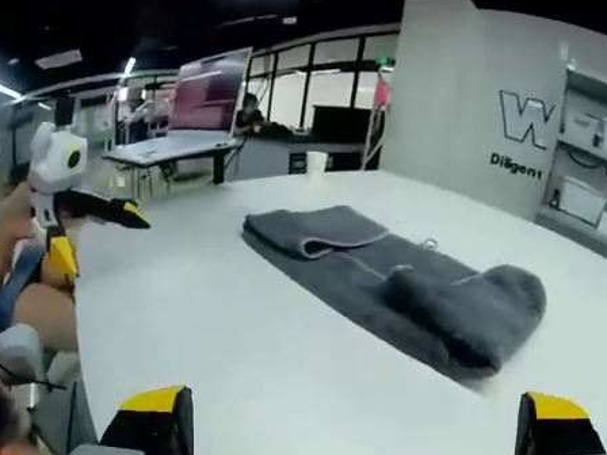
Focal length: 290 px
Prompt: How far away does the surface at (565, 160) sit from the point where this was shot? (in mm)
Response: 1636 mm.

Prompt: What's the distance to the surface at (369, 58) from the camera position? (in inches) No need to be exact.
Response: 137 in.

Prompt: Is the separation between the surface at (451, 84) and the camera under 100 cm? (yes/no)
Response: No.

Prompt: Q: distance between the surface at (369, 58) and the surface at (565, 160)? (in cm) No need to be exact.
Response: 287 cm.

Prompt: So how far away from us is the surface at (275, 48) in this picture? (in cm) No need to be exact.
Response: 449 cm.

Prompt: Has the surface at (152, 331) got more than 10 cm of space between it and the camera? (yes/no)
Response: Yes.

